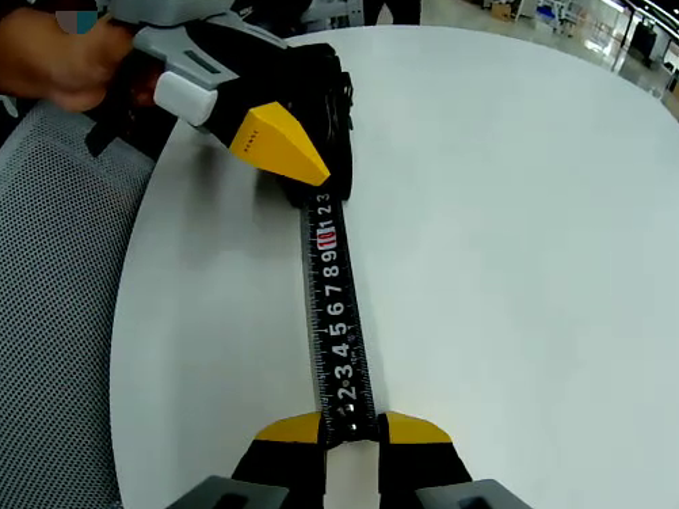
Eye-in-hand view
width of the tape measure?
2.1 cm
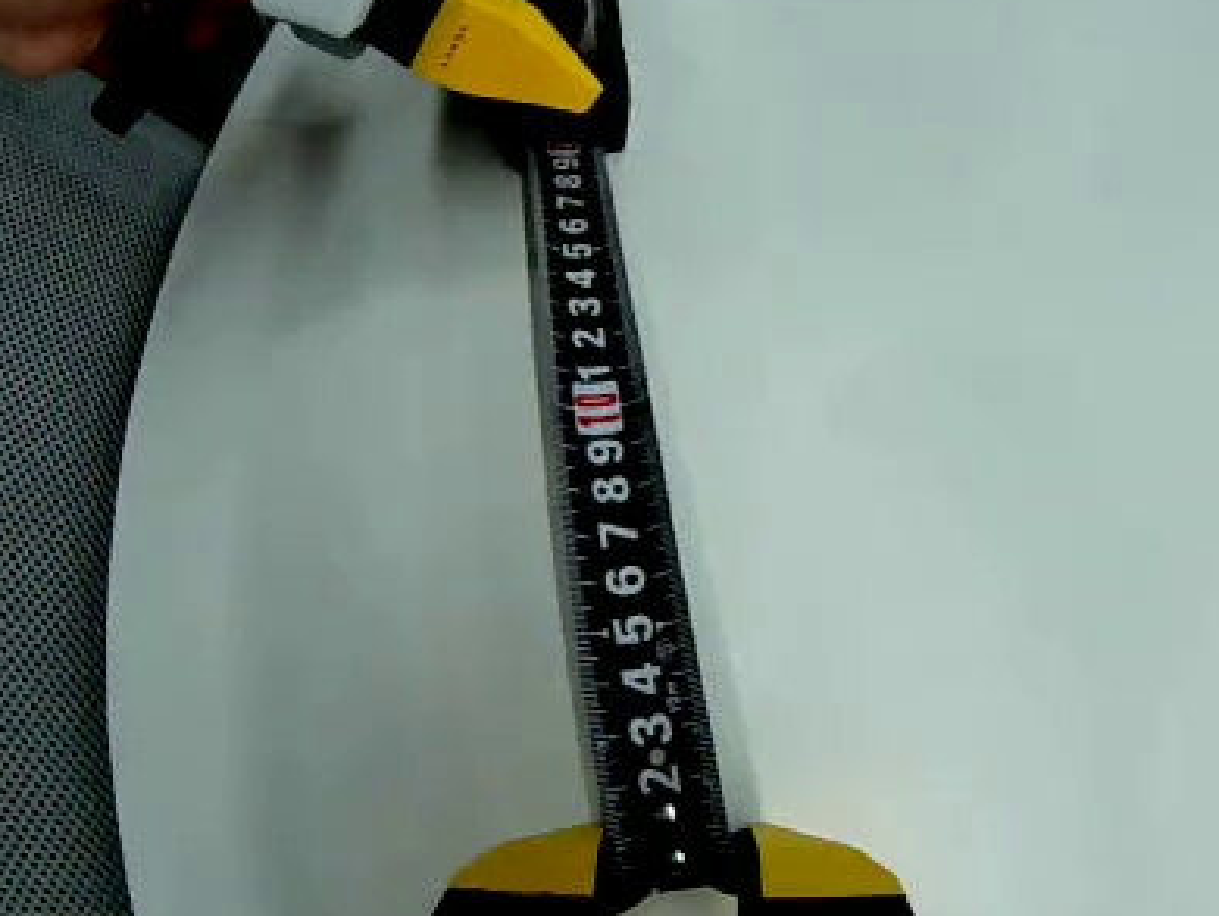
width of the black tape measure?
2.2 cm
